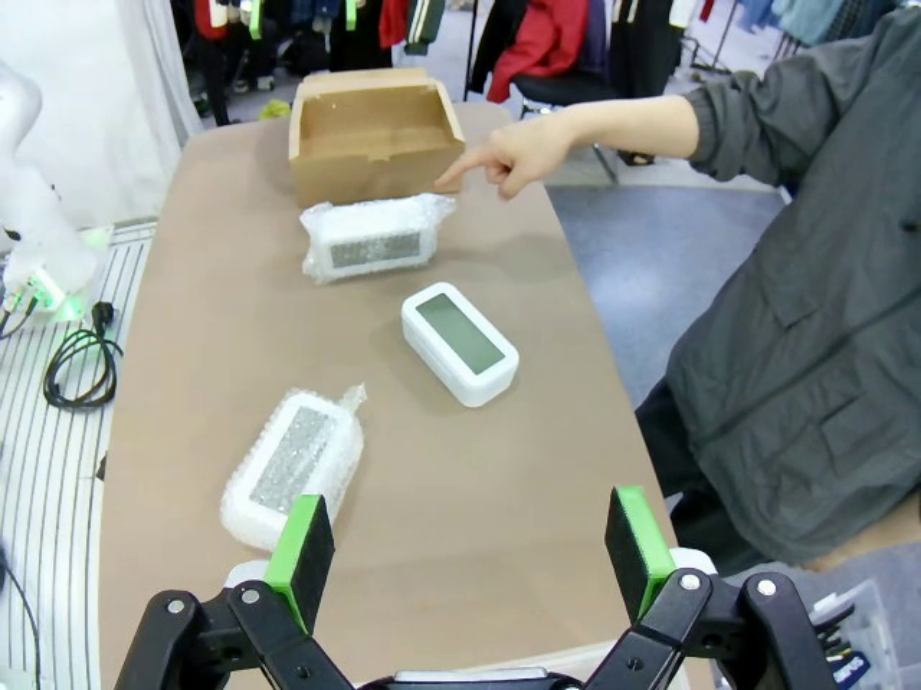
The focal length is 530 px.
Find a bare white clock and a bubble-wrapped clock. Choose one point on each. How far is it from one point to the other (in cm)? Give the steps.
Bare white clock: pixel (459, 339), depth: about 54.8 cm
Bubble-wrapped clock: pixel (369, 237), depth: about 59.6 cm
Offset across the image: about 16.0 cm
Depth offset = 59.6 - 54.8 = 4.8 cm
Distance = sqrt(offset across the image^2 + depth offset^2) = sqrt(16.0^2 + 4.8^2) = 16.7 cm
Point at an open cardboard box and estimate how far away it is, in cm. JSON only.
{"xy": [369, 132], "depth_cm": 82.4}
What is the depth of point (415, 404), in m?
0.555
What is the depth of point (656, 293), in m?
1.905
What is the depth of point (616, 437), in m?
0.546
